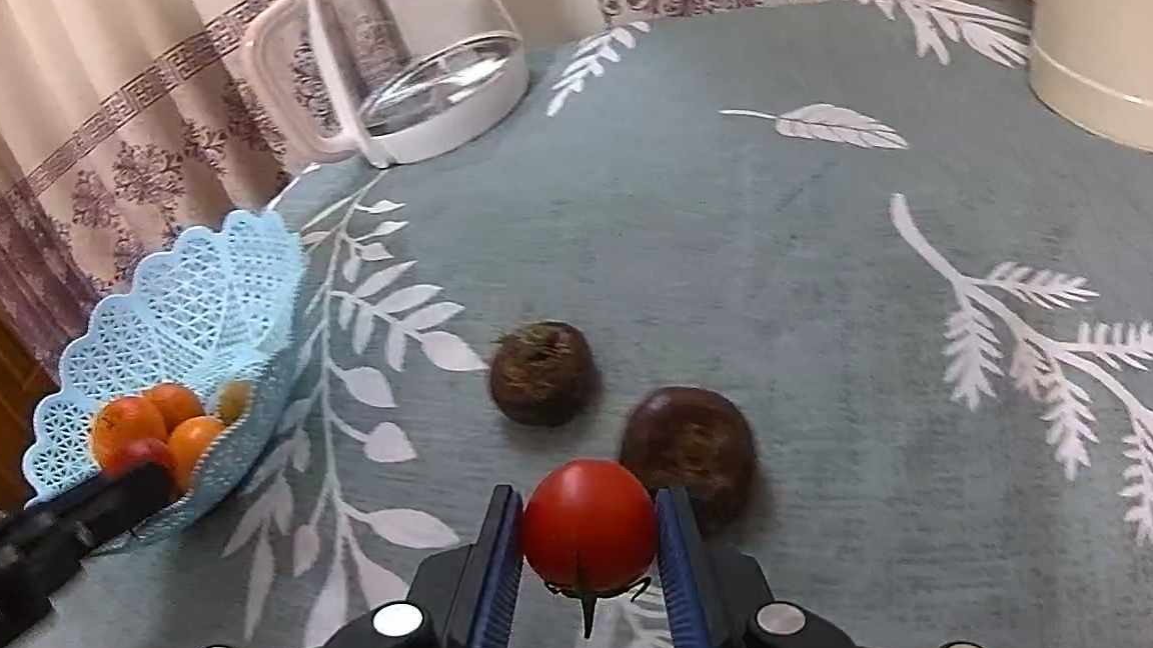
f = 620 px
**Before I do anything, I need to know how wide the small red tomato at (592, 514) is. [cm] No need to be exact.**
Approximately 3 cm.

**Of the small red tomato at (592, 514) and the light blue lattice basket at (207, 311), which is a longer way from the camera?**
The light blue lattice basket.

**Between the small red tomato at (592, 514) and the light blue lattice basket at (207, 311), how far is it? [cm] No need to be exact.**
Approximately 33 cm.

